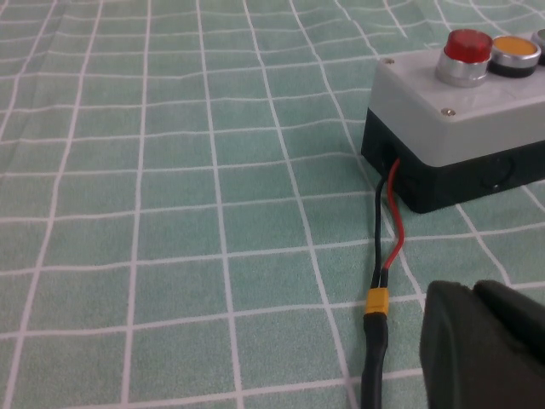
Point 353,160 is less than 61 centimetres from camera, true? Yes.
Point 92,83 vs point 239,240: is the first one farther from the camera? Yes.
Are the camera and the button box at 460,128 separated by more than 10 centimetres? Yes.
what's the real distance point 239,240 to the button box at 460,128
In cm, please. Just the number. 13.1
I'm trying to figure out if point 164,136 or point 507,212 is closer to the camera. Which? point 507,212
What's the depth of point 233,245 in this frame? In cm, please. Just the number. 28.7
